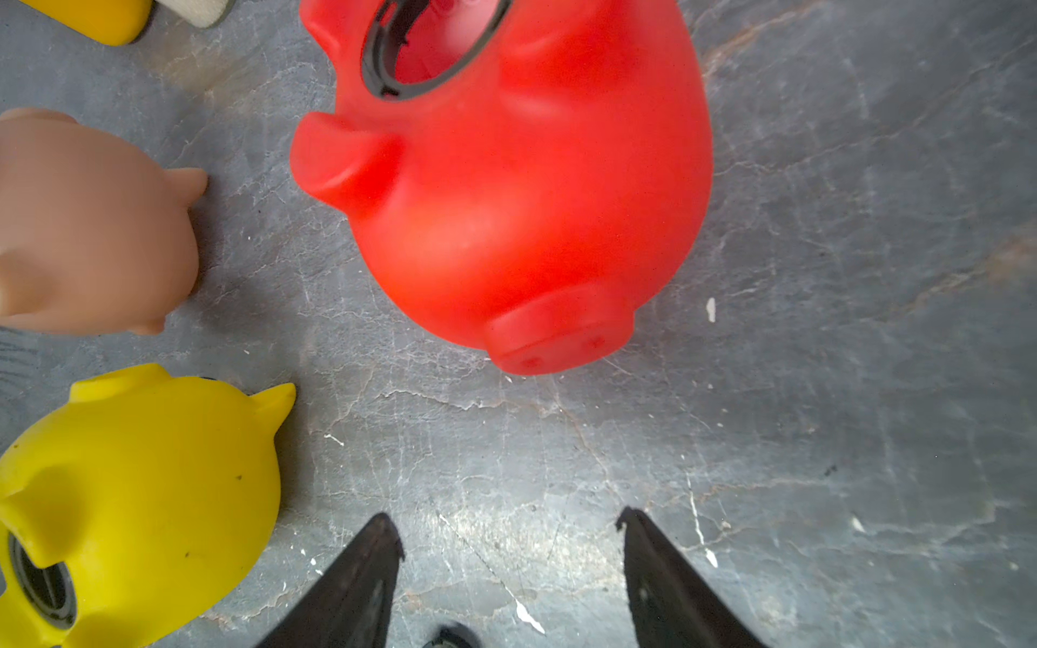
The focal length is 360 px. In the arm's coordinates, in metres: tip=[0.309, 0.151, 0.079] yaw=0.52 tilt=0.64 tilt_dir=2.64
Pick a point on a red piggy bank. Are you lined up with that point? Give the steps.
Red piggy bank: at (509, 154)
Where the gripper would land if it went straight down: (567, 457)
Error right in the picture ≈ 0.010 m (measured in the arm's xy plane; from this camera angle, the point appears left of the landing spot)
Error up in the picture ≈ 0.078 m
Picture right, in the arm's axes = (cos(yaw), sin(yaw)) = (cos(0.52), sin(0.52)) = (0.868, 0.497)
Picture up, in the arm's axes = (-sin(yaw), cos(yaw)) = (-0.497, 0.868)
Move = error right · picture right + error up · picture up = 0.010 · (0.868, 0.497) + 0.078 · (-0.497, 0.868) = (-0.030, 0.073) m
Goal = tip + move = (0.309, 0.151) + (-0.030, 0.073) = (0.279, 0.224) m
Distance to move = √((-0.030)² + 0.073²) = 0.079 m
Lined up (within 0.02 m)? 0.079 ≥ 0.02, so no
